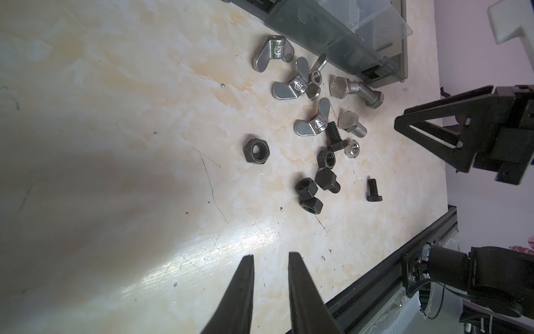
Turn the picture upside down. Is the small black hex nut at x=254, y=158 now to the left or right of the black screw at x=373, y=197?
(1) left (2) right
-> (2)
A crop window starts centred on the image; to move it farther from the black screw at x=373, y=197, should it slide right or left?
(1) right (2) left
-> (2)
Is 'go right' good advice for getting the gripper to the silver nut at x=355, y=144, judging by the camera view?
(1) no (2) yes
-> (2)
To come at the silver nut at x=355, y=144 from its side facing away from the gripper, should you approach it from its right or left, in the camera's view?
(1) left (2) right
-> (2)
